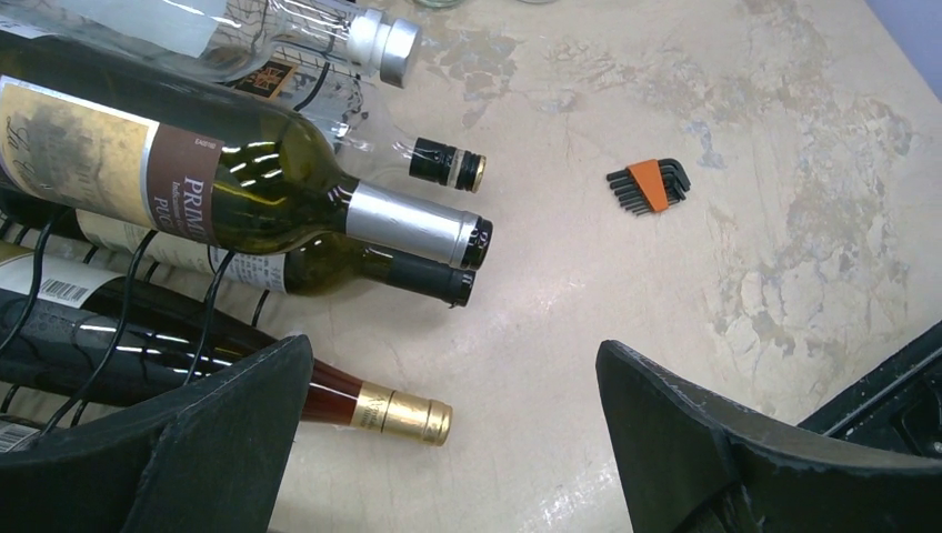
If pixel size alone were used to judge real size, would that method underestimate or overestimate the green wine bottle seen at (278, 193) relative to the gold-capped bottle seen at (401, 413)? overestimate
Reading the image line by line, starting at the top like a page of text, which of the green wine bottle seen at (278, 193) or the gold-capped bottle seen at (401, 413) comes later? the gold-capped bottle
